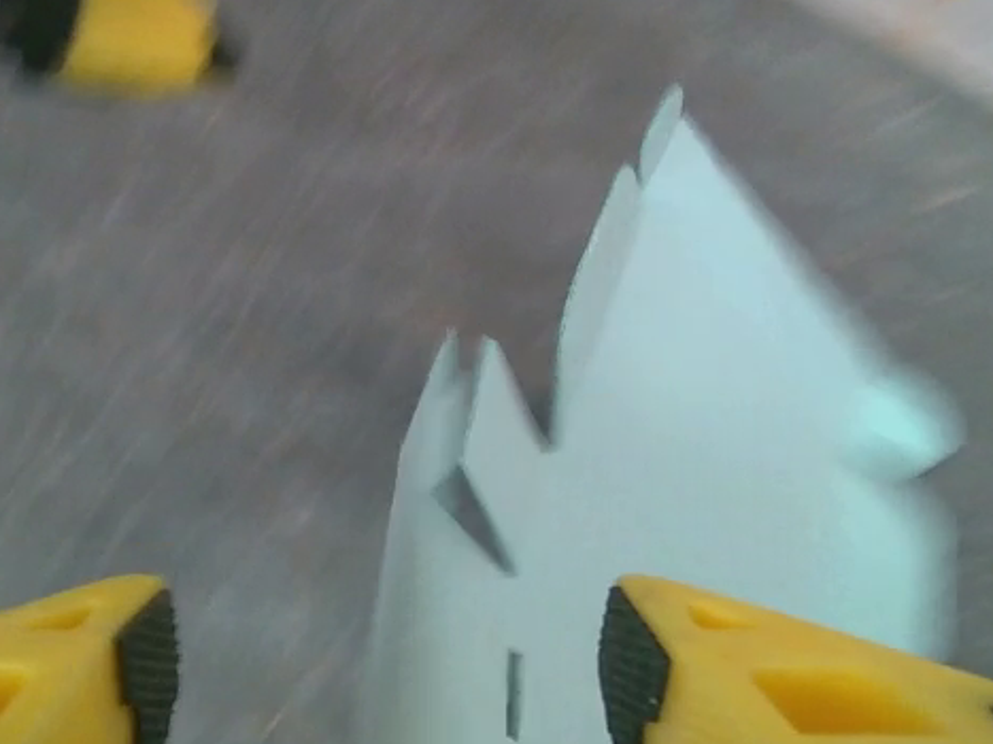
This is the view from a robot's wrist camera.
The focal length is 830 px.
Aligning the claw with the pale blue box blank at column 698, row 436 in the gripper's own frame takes 4.9 inches to the right and 4.8 inches down.
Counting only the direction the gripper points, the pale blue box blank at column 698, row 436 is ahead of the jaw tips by 8.1 inches.
